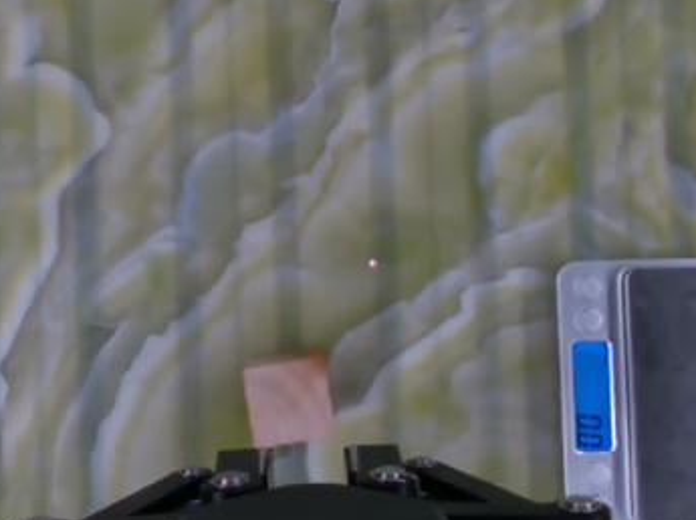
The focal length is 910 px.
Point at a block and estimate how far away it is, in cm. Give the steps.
Pixel: (289, 390)
Edge pixels: (282, 357), (296, 442)
Size in the image = √((296 - 282)² + (442 - 357)²) = 86 px
Real size ≈ 3.2 cm
Depth = focal length · real size / size in the image = 910 · 3.2 / 86 = 33.9 cm
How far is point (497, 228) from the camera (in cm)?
36.9
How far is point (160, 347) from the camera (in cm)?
36.5
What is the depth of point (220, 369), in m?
0.365
